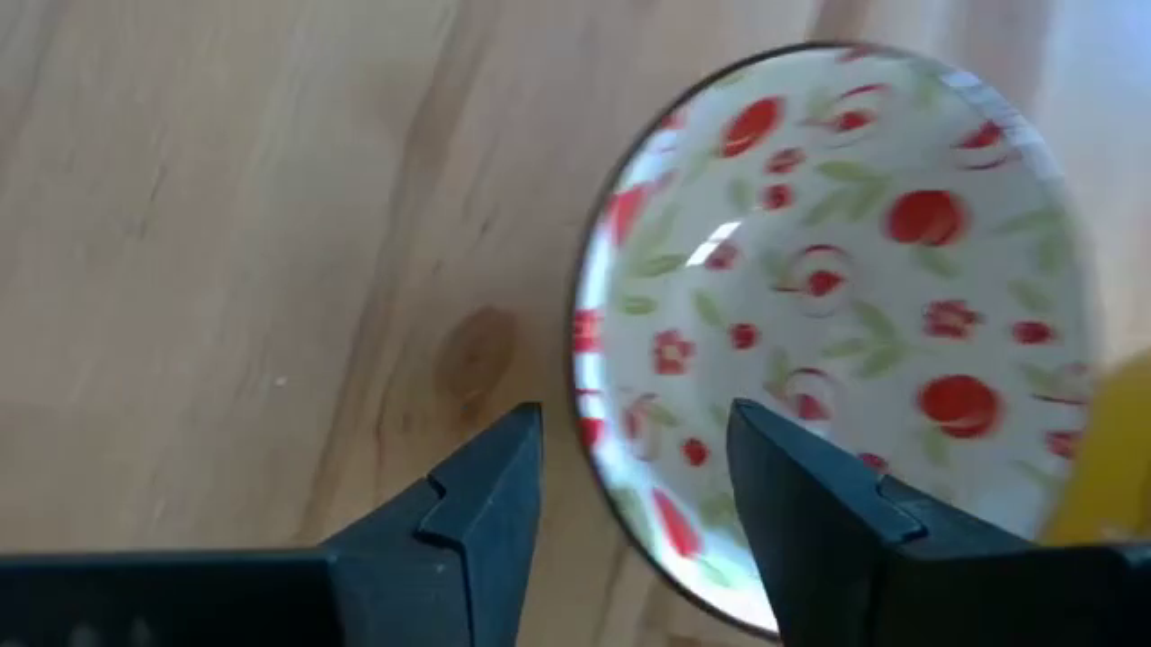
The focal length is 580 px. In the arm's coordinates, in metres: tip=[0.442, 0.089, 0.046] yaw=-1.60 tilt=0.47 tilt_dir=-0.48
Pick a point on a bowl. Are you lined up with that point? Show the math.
Bowl: at (833, 277)
Going straight down, the gripper lands at: (585, 402)
Gap right in the picture ≈ 0.065 m
Gap up in the picture ≈ 0.034 m
Picture right, in the arm's axes = (cos(yaw), sin(yaw)) = (cos(-1.60), sin(-1.60)) = (-0.029, -1.000)
Picture up, in the arm's axes = (-sin(yaw), cos(yaw)) = (1.000, -0.029)
Move = gap right × picture right + gap up × picture up = 0.065 × (-0.029, -1.000) + 0.034 × (1.000, -0.029) = (0.032, -0.066) m
Goal = tip + move = (0.442, 0.089) + (0.032, -0.066) = (0.474, 0.023) m
Length of the move = √(0.032² + (-0.066)²) = 0.073 m
Lined up (within 0.02 m)? 0.073 ≥ 0.02, so no
